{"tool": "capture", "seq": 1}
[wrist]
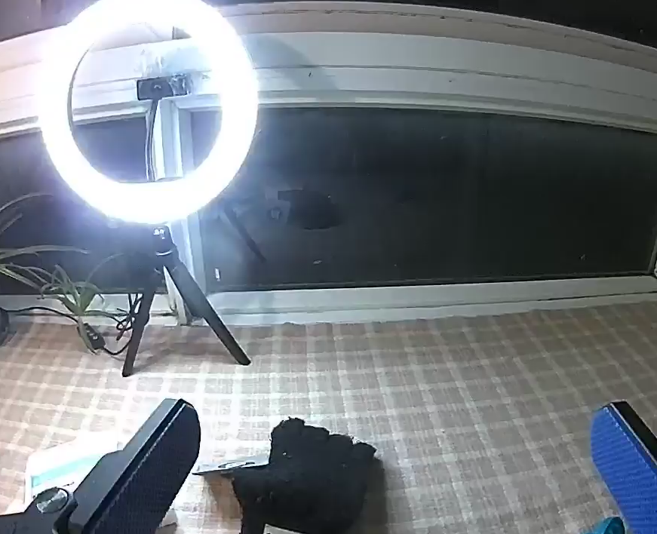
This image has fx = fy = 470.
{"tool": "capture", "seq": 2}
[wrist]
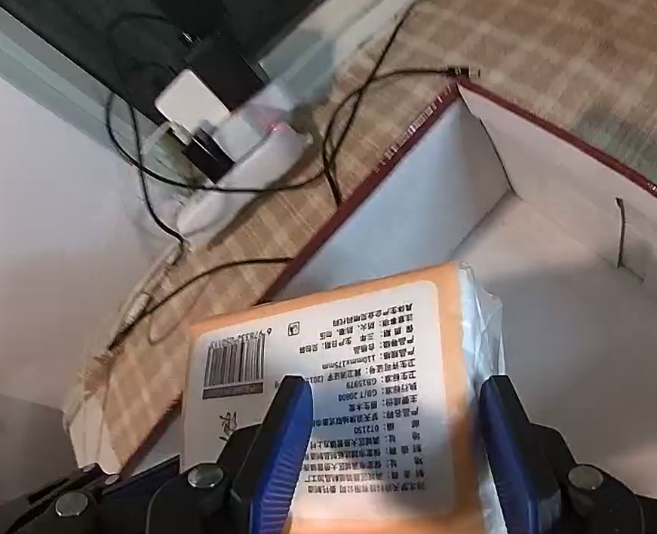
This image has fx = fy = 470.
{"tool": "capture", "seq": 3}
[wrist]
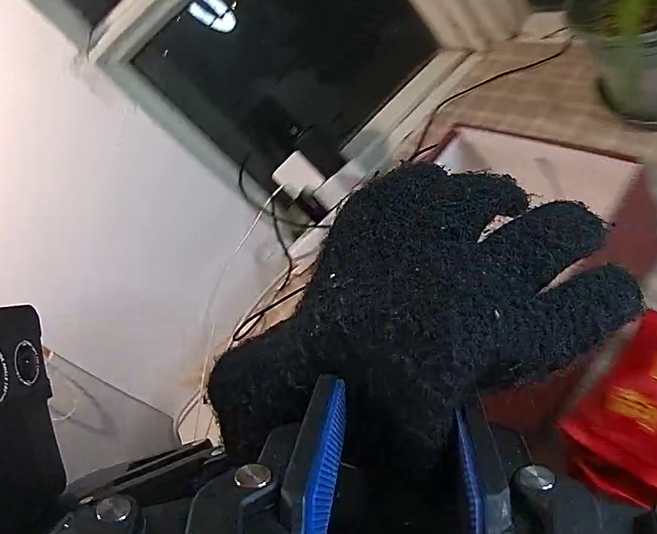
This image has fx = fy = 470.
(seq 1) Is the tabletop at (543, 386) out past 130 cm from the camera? No.
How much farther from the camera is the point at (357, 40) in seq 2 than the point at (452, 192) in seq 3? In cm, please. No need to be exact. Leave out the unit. 24
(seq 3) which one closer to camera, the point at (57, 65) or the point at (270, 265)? point at (57, 65)
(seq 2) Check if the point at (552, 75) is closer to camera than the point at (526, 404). No.
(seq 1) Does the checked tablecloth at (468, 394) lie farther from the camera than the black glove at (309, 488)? Yes.
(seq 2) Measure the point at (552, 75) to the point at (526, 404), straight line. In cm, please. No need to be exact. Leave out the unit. 22
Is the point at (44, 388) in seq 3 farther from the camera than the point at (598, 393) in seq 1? No.
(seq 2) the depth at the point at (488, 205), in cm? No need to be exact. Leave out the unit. 26
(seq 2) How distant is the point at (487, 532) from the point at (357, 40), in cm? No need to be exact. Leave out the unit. 41
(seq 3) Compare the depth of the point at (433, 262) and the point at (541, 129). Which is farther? point at (541, 129)
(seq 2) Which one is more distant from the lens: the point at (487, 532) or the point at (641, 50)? point at (641, 50)
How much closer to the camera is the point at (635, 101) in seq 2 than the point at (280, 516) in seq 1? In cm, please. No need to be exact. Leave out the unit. 11
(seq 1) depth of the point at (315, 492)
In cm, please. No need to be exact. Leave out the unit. 36
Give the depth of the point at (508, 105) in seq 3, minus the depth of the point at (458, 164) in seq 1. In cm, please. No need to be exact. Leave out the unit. -15
